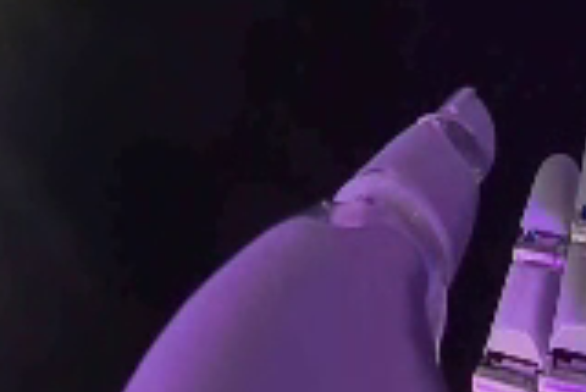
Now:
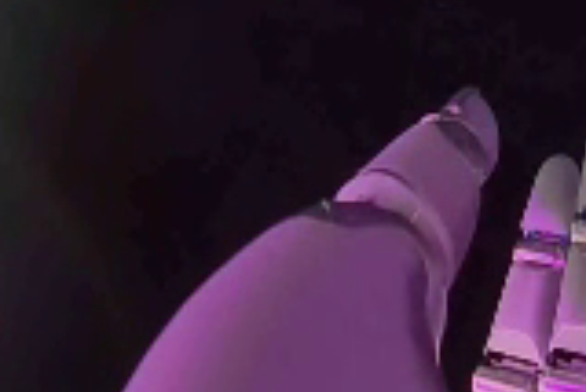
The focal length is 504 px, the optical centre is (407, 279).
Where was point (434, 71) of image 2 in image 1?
[421, 84]
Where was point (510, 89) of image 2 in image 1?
[502, 97]
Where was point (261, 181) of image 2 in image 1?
[253, 189]
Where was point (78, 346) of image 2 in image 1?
[73, 351]
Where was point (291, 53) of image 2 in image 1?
[282, 64]
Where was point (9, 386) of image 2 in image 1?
[4, 390]
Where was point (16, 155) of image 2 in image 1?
[12, 162]
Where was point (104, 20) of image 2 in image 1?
[99, 29]
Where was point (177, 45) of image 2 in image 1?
[171, 56]
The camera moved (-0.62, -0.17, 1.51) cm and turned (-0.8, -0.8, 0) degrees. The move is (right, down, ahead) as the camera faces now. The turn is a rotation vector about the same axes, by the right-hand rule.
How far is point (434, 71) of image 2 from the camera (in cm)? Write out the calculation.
Match in image 1: (421, 84)
Lens distortion: too large to triangulate
Estimated depth ≈ 61.8 cm
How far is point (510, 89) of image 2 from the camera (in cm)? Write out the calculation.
Match in image 1: (502, 97)
Lens distortion: too large to triangulate
Estimated depth ≈ 59.0 cm
